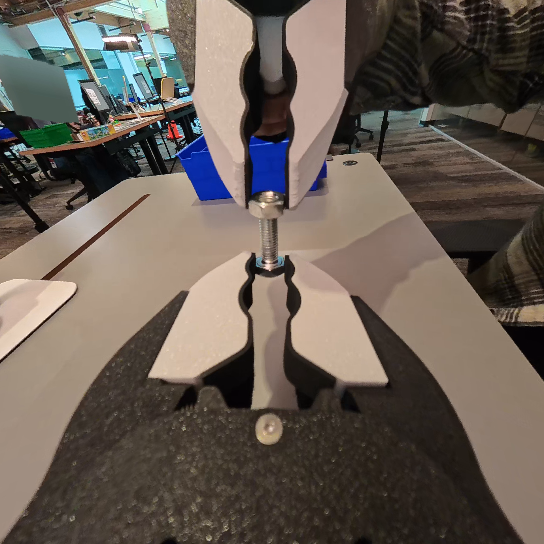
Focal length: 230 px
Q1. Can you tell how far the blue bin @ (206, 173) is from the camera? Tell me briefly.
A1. About 18.3 inches from the camera.

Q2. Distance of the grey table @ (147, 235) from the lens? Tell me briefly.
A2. Approximately 17.1 inches.

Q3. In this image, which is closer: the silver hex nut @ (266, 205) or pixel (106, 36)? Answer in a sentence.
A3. The nearer one is the silver hex nut @ (266, 205).

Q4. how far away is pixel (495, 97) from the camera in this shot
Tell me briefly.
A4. Roughly 9.1 inches from the viewpoint.

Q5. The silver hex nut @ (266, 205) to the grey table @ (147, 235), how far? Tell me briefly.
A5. Roughly 15.9 inches in a straight line.

